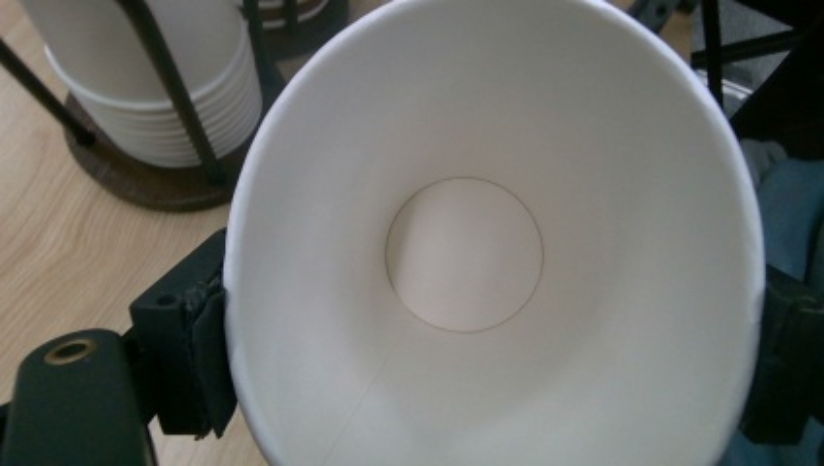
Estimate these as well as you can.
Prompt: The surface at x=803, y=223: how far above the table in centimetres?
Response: 3.4cm

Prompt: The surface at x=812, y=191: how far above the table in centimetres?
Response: 2.9cm

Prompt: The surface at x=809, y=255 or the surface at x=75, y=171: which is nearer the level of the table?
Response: the surface at x=75, y=171

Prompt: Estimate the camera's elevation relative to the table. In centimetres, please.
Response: 20.3cm

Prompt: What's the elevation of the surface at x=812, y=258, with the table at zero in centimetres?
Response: 3.7cm

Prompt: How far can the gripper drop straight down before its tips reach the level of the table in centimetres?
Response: 10.2cm

